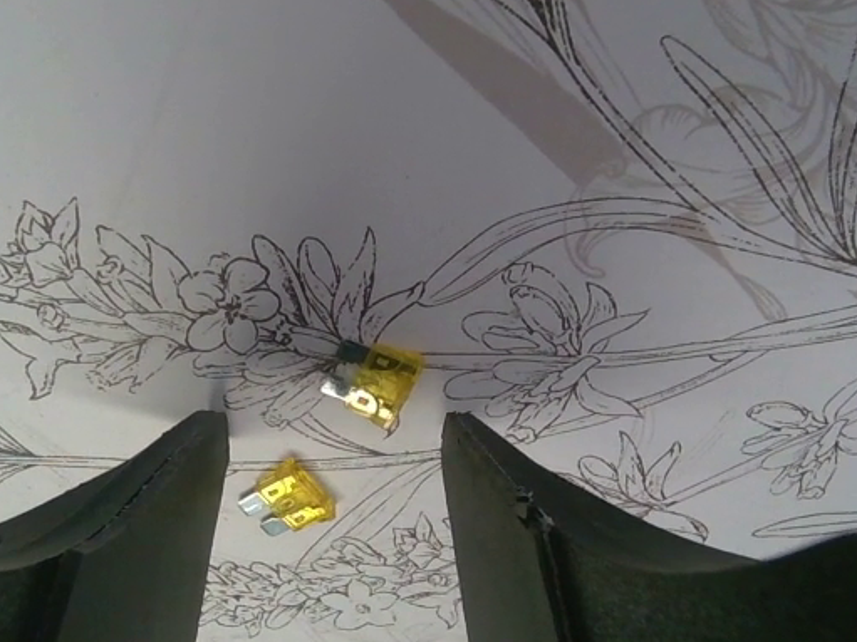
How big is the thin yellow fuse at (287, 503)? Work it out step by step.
Actual size ≈ 1.7 cm
Edges: (261, 477), (307, 523)
Apparent size = √((307 - 261)² + (523 - 477)²) = 65 px
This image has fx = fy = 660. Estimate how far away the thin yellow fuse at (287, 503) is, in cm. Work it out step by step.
Depth = focal length · actual size / apparent size = 660 · 1.7 / 65 = 17.3 cm
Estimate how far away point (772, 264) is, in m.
0.142
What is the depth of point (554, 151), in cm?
12.8
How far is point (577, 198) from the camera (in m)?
0.133
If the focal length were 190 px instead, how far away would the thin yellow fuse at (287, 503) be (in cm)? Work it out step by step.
Depth = focal length · actual size / apparent size = 190 · 1.7 / 65 = 5.0 cm
